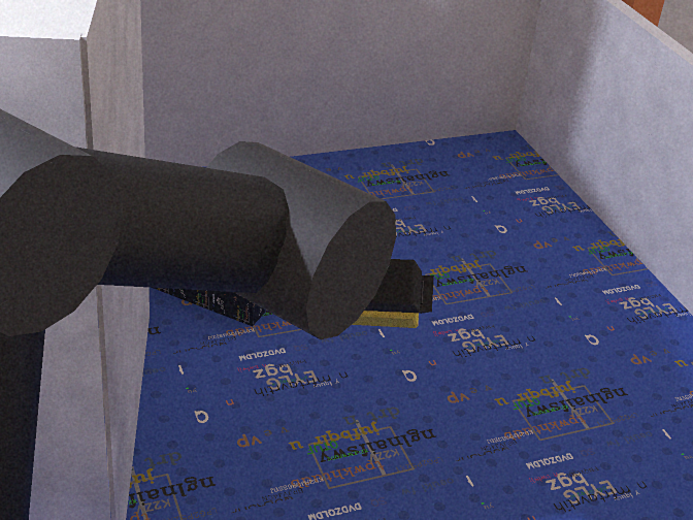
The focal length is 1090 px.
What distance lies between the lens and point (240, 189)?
63.6 centimetres

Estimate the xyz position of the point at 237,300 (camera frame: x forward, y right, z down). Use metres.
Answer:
(1.220, -0.121, 0.045)

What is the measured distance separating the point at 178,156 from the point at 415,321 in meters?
0.621

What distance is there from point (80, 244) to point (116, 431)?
380mm

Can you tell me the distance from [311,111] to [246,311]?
39.3cm

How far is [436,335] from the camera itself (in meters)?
1.246

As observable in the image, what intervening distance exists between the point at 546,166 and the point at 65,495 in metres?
0.927

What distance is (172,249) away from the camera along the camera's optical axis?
593mm

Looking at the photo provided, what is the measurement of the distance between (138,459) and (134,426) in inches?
1.28

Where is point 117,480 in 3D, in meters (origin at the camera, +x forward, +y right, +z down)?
(0.905, -0.190, 0.182)

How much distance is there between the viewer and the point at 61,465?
2.808 feet

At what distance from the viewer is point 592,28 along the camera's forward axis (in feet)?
4.686

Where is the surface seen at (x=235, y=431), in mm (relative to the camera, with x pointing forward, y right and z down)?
(1097, -111, 172)

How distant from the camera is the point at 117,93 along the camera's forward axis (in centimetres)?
83.0

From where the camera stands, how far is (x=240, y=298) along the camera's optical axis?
1.216m

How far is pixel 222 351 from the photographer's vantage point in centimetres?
119.4

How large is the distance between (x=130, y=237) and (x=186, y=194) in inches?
1.76

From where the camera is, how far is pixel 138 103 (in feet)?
3.350
